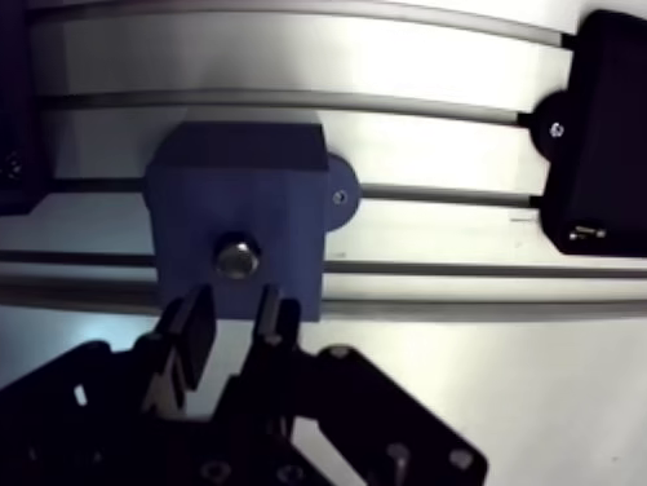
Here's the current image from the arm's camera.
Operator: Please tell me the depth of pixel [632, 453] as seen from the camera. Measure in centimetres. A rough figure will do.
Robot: 41cm
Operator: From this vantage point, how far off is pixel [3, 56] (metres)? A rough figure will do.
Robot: 0.21m
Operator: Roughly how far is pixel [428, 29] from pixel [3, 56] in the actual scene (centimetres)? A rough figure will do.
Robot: 23cm
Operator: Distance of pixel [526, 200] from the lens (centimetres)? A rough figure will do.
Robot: 29cm
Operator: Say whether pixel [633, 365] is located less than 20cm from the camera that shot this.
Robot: no
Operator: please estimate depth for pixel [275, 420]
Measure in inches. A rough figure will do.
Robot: 4in
